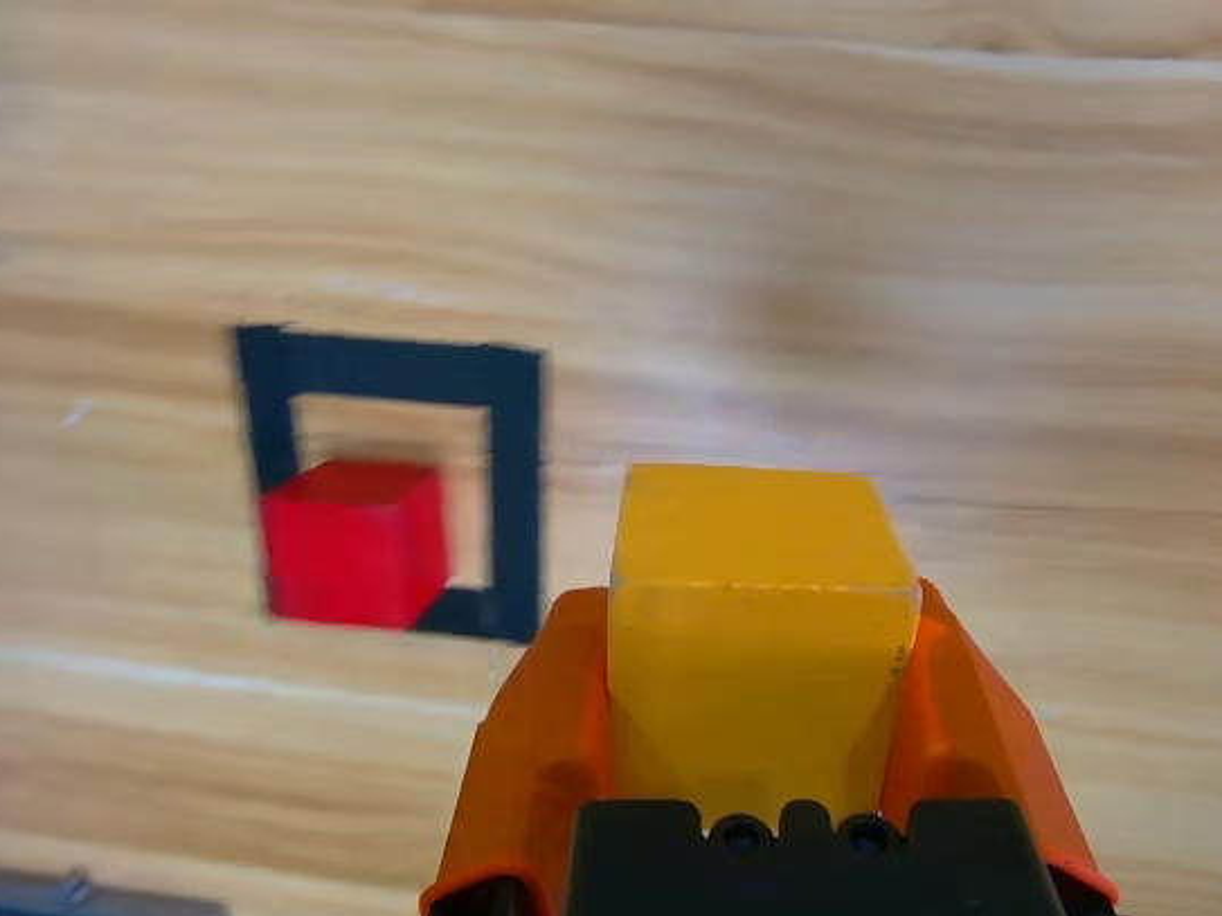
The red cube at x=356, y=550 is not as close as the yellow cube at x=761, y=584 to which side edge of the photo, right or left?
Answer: right
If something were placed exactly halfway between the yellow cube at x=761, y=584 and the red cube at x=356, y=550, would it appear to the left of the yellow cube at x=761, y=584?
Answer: yes
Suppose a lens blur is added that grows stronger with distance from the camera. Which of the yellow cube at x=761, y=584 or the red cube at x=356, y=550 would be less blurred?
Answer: the yellow cube
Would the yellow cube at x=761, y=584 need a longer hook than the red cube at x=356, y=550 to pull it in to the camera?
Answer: no
